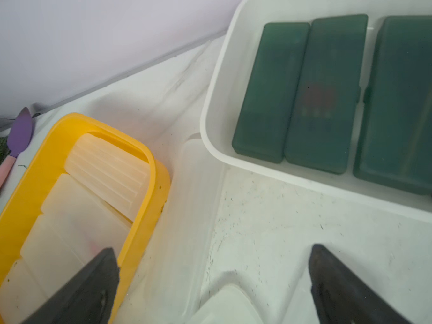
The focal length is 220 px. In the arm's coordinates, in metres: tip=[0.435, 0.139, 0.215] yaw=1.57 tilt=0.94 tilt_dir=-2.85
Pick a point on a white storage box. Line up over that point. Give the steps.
White storage box: pixel (216, 107)
Going straight down, the gripper lands at: (269, 245)
Error right in the image ≈ -0.046 m
Error up in the image ≈ 0.155 m
Image right, in the arm's axes = (cos(yaw), sin(yaw)) = (cos(1.57), sin(1.57)) = (0.001, 1.000)
Image up, in the arm's axes = (-sin(yaw), cos(yaw)) = (-1.000, 0.001)
Move = error right · image right + error up · image up = -0.046 · (0.001, 1.000) + 0.155 · (-1.000, 0.001) = (-0.155, -0.046) m
Target = tip + move = (0.435, 0.139) + (-0.155, -0.046) = (0.280, 0.093) m
Length of the move = √((-0.155)² + (-0.046)²) = 0.162 m
Already lined up (within 0.02 m)? 0.162 ≥ 0.02, so no
